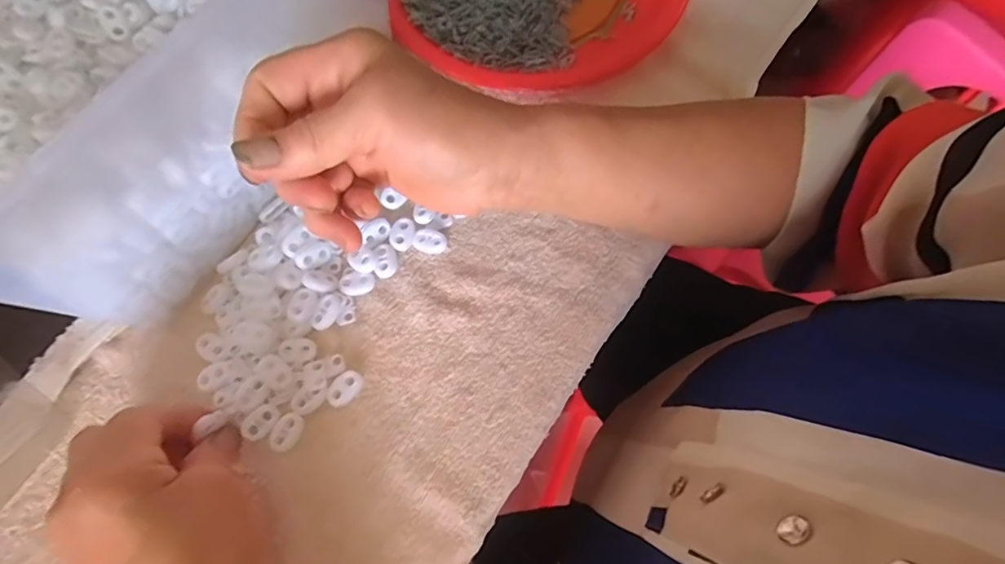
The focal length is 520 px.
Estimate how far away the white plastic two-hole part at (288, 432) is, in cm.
29.3
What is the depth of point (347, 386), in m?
0.298
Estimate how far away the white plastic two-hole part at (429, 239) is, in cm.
33.0
